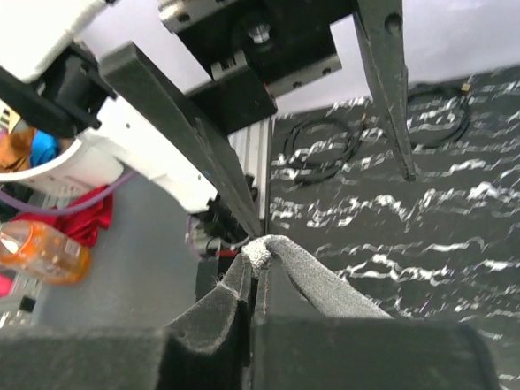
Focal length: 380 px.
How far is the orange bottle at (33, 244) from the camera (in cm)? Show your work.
Physical size ≈ 9.2 cm
Edge pixels: (24, 271), (41, 223)
Apparent size = √((41 - 24)² + (271 - 223)²) = 51 px
Depth = focal length · physical size / apparent size = 380 · 9.2 / 51 = 68.5 cm
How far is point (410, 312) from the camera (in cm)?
54.4
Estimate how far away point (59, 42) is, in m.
0.340
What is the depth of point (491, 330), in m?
0.502
